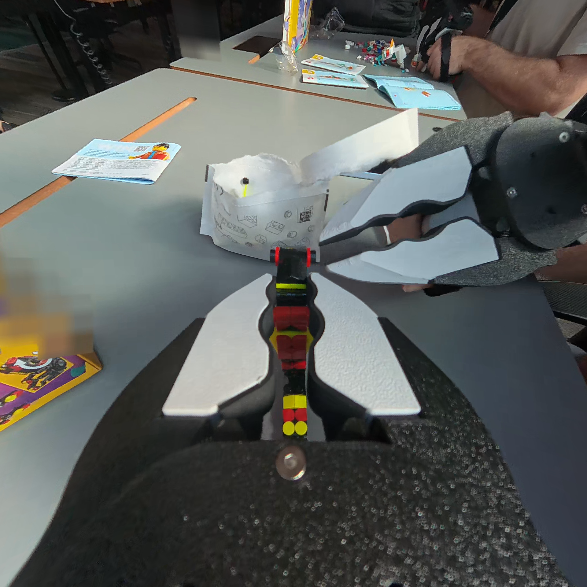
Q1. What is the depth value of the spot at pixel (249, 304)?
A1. 102 mm

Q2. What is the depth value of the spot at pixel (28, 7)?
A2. 1208 mm

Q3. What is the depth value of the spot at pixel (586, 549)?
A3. 147 mm

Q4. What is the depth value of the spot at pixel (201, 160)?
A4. 373 mm

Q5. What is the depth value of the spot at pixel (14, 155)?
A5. 339 mm

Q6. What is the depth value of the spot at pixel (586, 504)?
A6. 160 mm

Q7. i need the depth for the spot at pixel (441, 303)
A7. 250 mm

